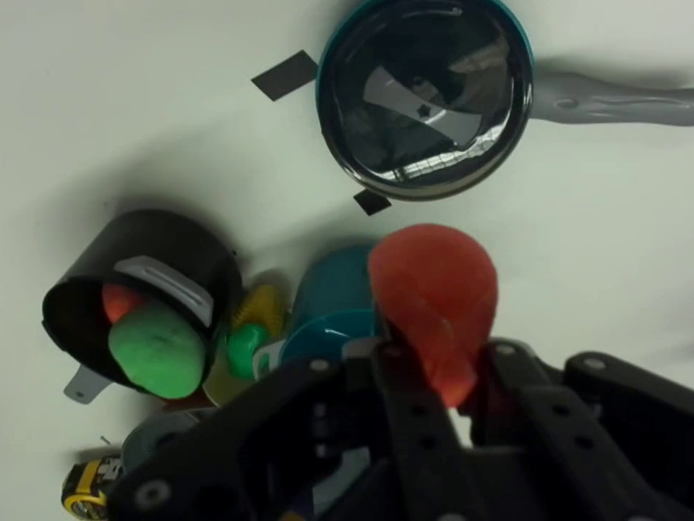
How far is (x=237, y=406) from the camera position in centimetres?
10.5

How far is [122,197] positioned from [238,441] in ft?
1.043

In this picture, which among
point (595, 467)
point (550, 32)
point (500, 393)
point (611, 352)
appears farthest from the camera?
point (611, 352)

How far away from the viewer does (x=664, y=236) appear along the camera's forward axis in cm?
36.6

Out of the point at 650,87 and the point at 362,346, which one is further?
the point at 650,87

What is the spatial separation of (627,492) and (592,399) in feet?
0.139

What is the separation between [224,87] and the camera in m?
0.318

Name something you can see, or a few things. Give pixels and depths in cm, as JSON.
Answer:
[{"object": "black pot", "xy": [163, 242], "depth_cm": 32.4}, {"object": "red soft fruit", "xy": [431, 275], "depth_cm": 13.9}, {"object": "blue pot", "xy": [333, 286], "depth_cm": 34.4}, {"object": "green fruit", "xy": [160, 352], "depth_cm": 32.7}]

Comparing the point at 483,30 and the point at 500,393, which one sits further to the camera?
the point at 483,30

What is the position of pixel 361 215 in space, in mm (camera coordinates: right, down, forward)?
(10, -31, 368)

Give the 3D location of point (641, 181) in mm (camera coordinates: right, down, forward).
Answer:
(184, -49, 343)

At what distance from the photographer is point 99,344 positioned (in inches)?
14.55

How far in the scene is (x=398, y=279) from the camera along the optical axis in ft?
0.456

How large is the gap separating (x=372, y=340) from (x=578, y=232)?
0.886ft

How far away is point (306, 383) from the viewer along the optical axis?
113 millimetres

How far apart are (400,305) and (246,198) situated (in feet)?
0.812

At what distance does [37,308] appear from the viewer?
1.451ft

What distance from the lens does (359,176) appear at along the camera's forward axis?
0.311 metres
